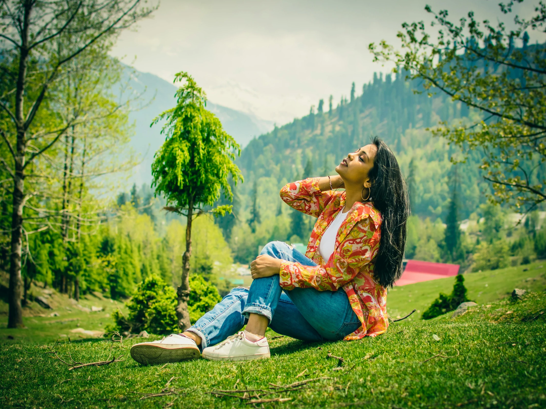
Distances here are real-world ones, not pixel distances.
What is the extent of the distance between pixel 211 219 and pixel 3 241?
10.7 metres

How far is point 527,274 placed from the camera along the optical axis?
80.2 ft

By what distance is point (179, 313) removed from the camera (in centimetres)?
938

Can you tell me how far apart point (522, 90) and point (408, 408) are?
9.06 metres

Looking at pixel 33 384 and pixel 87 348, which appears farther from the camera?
pixel 87 348

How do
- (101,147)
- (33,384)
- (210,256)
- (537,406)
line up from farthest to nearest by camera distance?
1. (210,256)
2. (101,147)
3. (33,384)
4. (537,406)

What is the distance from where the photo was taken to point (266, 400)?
7.34ft

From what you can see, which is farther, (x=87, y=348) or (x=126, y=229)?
(x=126, y=229)

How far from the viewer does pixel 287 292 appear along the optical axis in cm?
344

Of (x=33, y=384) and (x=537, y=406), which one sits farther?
(x=33, y=384)

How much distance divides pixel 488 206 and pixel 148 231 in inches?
2695

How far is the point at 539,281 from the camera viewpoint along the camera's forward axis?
56.4ft

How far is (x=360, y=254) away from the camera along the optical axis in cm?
322

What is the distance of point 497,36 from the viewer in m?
7.88

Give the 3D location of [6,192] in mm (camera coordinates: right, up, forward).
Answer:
(-11486, 510, 15824)

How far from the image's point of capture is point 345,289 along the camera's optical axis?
3409 millimetres

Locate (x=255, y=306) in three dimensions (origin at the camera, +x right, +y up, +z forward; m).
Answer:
(-0.15, -0.89, 3.25)

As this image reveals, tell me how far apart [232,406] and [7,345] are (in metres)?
7.03

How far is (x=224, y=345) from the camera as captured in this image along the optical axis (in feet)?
11.0

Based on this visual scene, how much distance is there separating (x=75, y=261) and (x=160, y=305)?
17.3 metres

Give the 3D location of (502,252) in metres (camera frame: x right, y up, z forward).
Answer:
(32.69, -6.89, 53.19)

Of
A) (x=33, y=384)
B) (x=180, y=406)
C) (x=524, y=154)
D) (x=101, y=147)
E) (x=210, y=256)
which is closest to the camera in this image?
(x=180, y=406)

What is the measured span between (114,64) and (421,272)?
57.6 m
